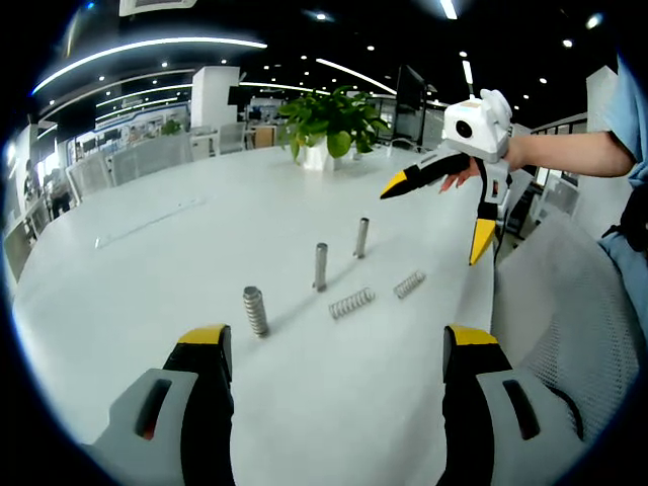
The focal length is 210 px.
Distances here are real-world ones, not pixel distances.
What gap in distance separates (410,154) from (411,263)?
1.385 m

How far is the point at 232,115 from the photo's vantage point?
3.920 metres

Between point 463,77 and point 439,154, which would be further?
point 463,77

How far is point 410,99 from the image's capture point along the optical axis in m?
1.518

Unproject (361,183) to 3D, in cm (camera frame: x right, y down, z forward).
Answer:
(8.5, -15.4, 61.3)

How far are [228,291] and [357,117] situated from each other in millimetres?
583

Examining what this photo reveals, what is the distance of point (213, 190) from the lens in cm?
49.3

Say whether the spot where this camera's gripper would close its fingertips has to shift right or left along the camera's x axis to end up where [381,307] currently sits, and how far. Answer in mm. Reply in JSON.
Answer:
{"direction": "right", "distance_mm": 49}

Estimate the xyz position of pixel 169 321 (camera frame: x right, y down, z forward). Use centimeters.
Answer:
(-17.2, 9.0, 16.4)

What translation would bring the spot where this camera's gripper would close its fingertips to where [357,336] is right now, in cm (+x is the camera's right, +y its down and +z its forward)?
(2.0, 3.6, 7.1)

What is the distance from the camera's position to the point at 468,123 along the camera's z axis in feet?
0.574

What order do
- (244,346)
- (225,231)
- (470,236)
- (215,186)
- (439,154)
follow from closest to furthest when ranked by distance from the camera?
(244,346)
(439,154)
(225,231)
(470,236)
(215,186)

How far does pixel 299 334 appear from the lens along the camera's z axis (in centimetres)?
18.3

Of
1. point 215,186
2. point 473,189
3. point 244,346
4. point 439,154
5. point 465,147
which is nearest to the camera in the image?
point 244,346

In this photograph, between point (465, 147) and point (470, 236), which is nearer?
point (465, 147)

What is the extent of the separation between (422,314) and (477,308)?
84mm

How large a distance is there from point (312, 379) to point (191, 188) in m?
0.578

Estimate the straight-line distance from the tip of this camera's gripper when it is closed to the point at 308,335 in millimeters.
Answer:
80

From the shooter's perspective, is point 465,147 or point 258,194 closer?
point 465,147

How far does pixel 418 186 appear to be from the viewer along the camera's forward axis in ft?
0.891

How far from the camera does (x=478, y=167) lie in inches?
8.34

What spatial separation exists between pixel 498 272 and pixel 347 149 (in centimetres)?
51.4

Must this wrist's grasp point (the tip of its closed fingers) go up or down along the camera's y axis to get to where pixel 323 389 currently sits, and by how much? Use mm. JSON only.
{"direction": "down", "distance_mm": 62}

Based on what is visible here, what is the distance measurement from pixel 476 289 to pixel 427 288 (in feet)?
0.269

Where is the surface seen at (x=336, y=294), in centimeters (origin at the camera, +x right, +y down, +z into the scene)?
(0.4, 6.4, 23.4)

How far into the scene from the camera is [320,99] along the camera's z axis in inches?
22.67

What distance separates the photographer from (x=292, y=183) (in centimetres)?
56.0
